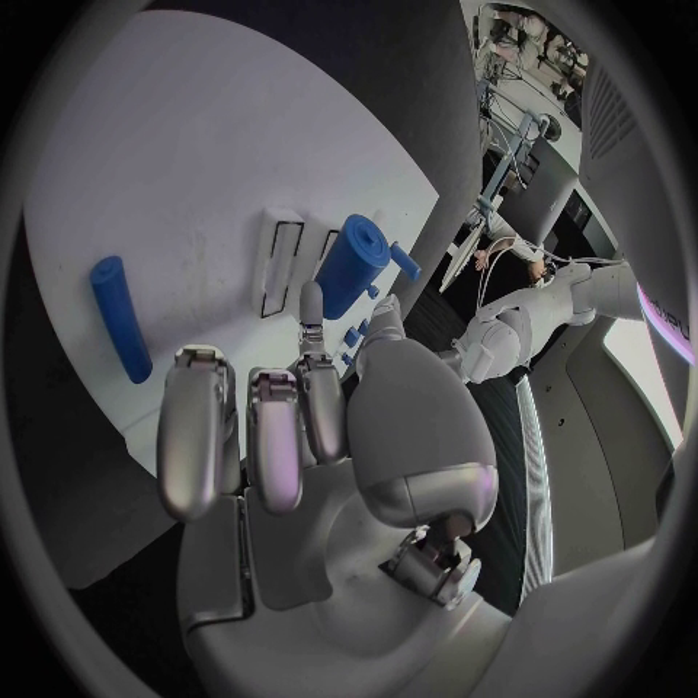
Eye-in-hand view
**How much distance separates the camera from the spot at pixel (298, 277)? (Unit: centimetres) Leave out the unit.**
12.7

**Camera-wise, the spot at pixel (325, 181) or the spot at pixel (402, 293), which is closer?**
spot at pixel (325, 181)

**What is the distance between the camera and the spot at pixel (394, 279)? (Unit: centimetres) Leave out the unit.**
34.3

